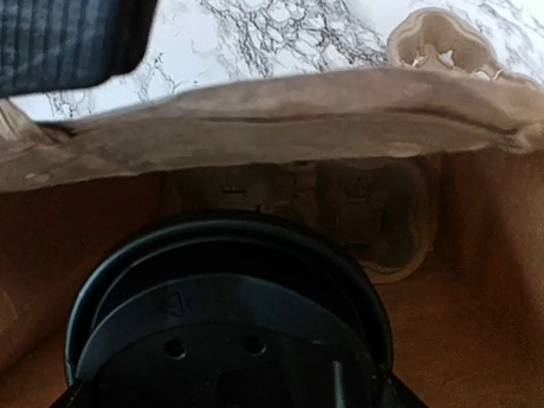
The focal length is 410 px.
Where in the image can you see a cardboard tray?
[364, 212]

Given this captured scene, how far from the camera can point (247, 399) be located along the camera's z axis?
80 millimetres

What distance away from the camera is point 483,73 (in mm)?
358

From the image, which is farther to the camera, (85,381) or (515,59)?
(515,59)

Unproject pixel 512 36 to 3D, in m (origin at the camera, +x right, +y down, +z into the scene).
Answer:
(0.297, -0.198, 0.409)

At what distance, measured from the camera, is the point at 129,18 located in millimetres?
34

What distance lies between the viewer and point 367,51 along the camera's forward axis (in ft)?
1.367

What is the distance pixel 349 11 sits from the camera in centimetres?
43.2

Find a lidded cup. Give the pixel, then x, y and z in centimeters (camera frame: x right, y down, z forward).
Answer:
(228, 364), at (-0.8, 3.3, 7.9)

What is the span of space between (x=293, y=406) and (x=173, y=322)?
32 mm

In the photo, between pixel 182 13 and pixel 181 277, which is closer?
pixel 181 277

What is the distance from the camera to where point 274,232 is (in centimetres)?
9.1

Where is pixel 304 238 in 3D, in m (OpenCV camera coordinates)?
(0.007, 0.008, 0.092)

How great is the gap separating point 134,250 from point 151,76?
39.0 cm

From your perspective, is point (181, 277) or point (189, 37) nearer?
point (181, 277)

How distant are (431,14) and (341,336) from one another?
40.1 centimetres

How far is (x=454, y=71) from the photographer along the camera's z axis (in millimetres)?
400

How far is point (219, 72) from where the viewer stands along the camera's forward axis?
1.394 ft

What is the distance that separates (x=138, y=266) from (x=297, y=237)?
0.037m
